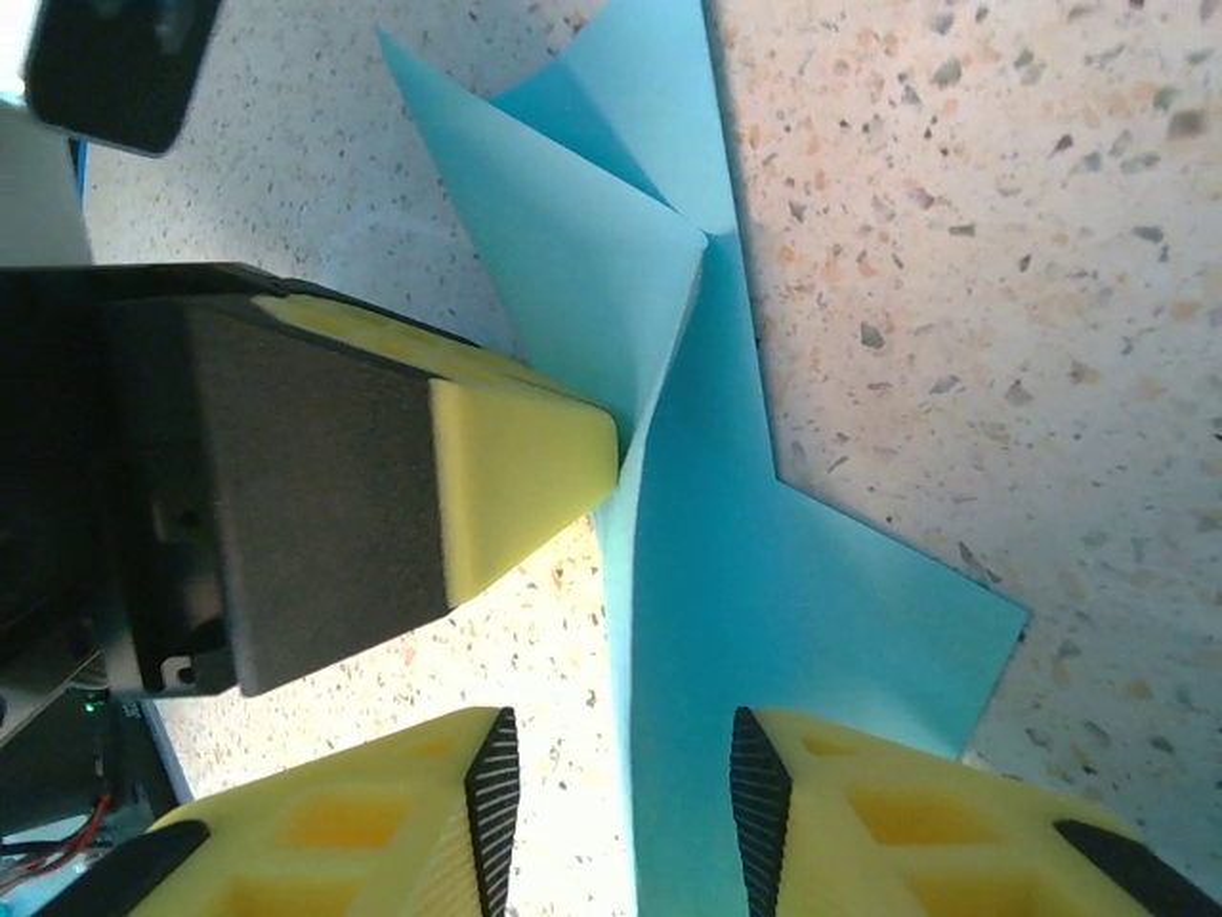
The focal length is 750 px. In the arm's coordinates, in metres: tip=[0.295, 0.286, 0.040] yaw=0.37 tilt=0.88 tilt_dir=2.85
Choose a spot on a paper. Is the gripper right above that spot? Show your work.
Paper: at (753, 597)
Where the gripper would land: (772, 689)
Gap right in the picture ≈ -0.003 m
Gap up in the picture ≈ 0.014 m
Picture right, in the arm's axes = (cos(yaw), sin(yaw)) = (cos(0.37), sin(0.37)) = (0.932, 0.362)
Picture up, in the arm's axes = (-sin(yaw), cos(yaw)) = (-0.362, 0.932)
Move = gap right × picture right + gap up × picture up = -0.003 × (0.932, 0.362) + 0.014 × (-0.362, 0.932) = (-0.008, 0.012) m
Target = tip + move = (0.295, 0.286) + (-0.008, 0.012) = (0.287, 0.298) m
Length of the move = √((-0.008)² + 0.012²) = 0.014 m
Lined up (within 0.02 m)? 0.014 < 0.02, so yes
